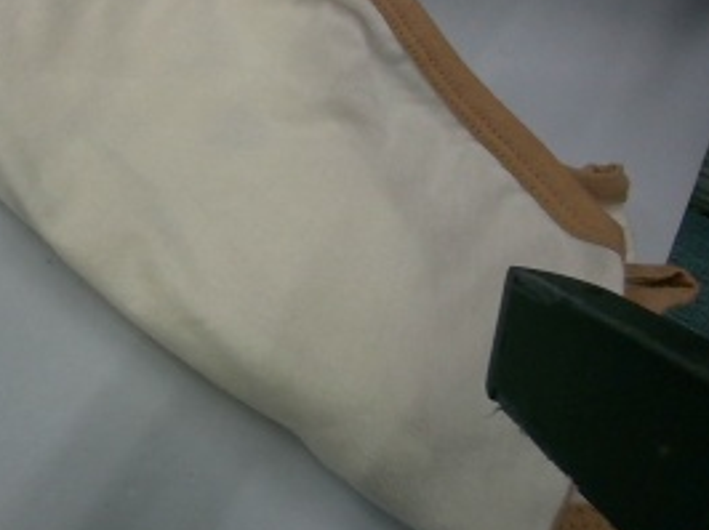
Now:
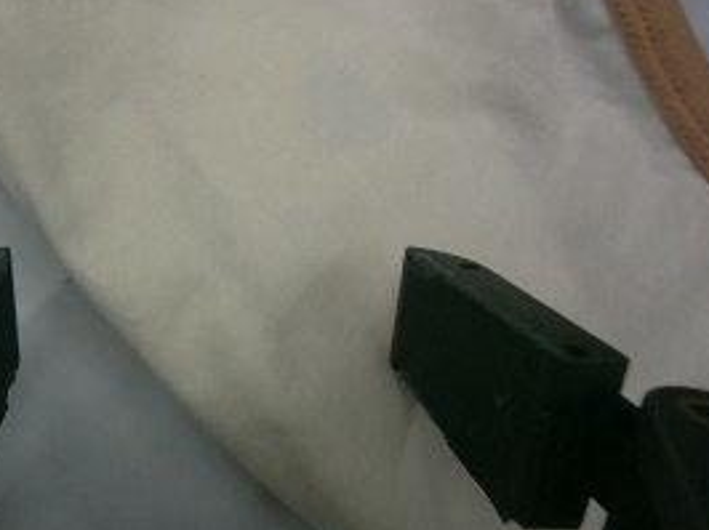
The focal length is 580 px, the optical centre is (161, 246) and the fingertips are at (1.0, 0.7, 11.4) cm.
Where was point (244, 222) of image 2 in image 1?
[169, 202]
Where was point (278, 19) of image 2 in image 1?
[184, 74]
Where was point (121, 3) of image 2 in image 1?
[72, 73]
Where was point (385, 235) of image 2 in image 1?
[268, 200]
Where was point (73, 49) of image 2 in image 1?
[41, 103]
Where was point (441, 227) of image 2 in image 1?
[305, 192]
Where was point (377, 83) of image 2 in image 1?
[256, 109]
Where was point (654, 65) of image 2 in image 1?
[436, 76]
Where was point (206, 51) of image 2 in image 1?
[134, 99]
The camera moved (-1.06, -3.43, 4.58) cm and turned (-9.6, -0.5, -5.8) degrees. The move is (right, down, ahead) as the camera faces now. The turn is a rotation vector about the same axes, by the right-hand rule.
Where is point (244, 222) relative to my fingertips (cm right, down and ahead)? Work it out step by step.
Same point in image 1: (169, 202)
Lens distortion: small
Without the rotation = (169, 202) rotated by (9.6, 0.5, 5.8) degrees = (184, 104)
Disparity in y = 104 - 222 = -118 px
Pixels from centre = 104 - 246 = -142 px
Depth = (focal length * move down - pixels from centre * move ahead) / disparity = (580 * (-3.43) - (-142) * 4.58) / (-118) = (-1989.4 - (-650.36)) / (-118) = -1339.04 / (-118) = 11.3 cm
Right of the camera = (x - centre x) * depth / focal length = (244 - 161) * 11.3 / 580 = 1.6 cm
Down from the camera = (y - centre y) * depth / focal length = (222 - 246) * 11.3 / 580 = -0.5 cm
Offset = (right, down, depth) - fingertips = (1.6, -0.5, 11.3) - (1.0, 0.7, 11.4) = (0.6, -1.2, -0.1) cm
Between the fingers? maybe
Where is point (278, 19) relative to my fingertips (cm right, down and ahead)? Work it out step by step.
Same point in image 1: (184, 74)
Lens distortion: small
Without the rotation = (184, 74) rotated by (9.6, 0.5, 5.8) degrees = (214, -35)
Disparity in x = 214 - 278 = -64 px
Pixels from centre = 214 - 161 = 53 px
Depth = (focal length * move right - pixels from centre * move ahead) / disparity = (580 * (-1.06) - 53 * 4.58) / (-64) = (-614.8 - 242.74) / (-64) = -857.54 / (-64) = 13.4 cm
Right of the camera = (x - centre x) * depth / focal length = (278 - 161) * 13.4 / 580 = 2.7 cm
Down from the camera = (y - centre y) * depth / focal length = (19 - 246) * 13.4 / 580 = -5.2 cm
Offset = (right, down, depth) - fingertips = (2.7, -5.2, 13.4) - (1.0, 0.7, 11.4) = (1.7, -5.9, 2.0) cm
Between the fingers? no
